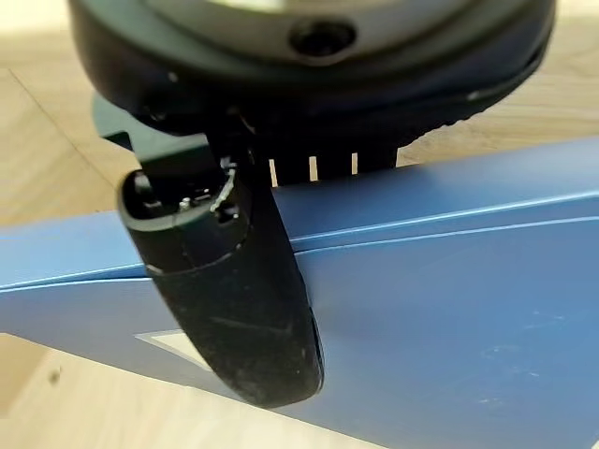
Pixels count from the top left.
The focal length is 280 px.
what is distance of the surface at (64,324) to the camera
Answer in centimeters. A rough figure will do. Say it as you would aloud.
Answer: twelve centimetres
How far back from the lens is the surface at (541,247)? Answer in centimeters. A rough figure will do. Say it as you would aloud.
Answer: eight centimetres
Which one is closer up, the surface at (455,371) or the surface at (456,171)?
Answer: the surface at (456,171)
At what distance from the camera does the surface at (352,98) appear? Answer in centimeters. A rough figure will do. Say it as you would aloud.
Answer: five centimetres
Is the surface at (518,296) further away from the camera than the surface at (4,304)?
Answer: no
Any idea how far the surface at (4,304) is from the surface at (518,296)? Answer in centimeters. A rough figure will do. Say it as you would aloud.
Answer: nineteen centimetres
